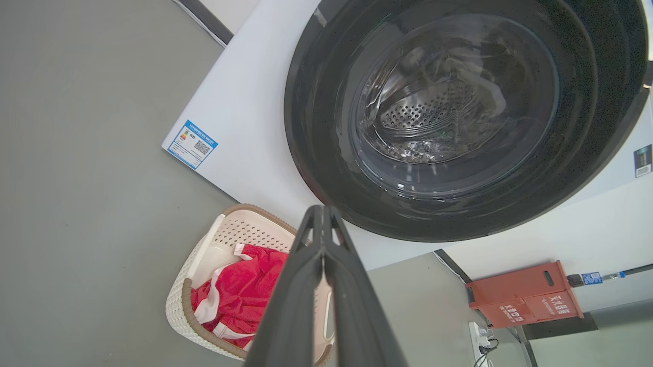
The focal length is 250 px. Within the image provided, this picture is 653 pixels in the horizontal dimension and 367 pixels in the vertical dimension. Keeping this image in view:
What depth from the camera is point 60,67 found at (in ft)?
1.538

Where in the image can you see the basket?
(214, 239)

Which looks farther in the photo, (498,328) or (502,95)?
(498,328)

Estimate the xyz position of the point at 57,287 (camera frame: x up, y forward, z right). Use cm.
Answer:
(-15.8, 33.5, -37.9)

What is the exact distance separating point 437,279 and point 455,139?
3.321ft

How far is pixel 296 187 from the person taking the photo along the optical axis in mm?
530

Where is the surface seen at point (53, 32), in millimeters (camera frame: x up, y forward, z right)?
(302, 485, -566)

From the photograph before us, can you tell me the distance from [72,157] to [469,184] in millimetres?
713

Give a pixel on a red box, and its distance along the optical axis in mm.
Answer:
(525, 295), 1154 mm

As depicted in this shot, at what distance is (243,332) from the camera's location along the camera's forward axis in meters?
0.414

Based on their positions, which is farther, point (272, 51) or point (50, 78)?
point (50, 78)

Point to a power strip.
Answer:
(481, 337)

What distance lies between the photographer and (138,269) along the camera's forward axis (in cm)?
41.4

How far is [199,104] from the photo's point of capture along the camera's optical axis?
43.2cm

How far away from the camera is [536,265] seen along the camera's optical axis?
47.82 inches

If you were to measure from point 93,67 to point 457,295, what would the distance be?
1665 millimetres

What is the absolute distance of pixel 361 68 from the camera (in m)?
0.352

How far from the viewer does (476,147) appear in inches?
17.51

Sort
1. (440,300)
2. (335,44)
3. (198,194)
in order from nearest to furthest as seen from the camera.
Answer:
(335,44)
(198,194)
(440,300)

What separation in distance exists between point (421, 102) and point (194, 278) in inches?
19.99
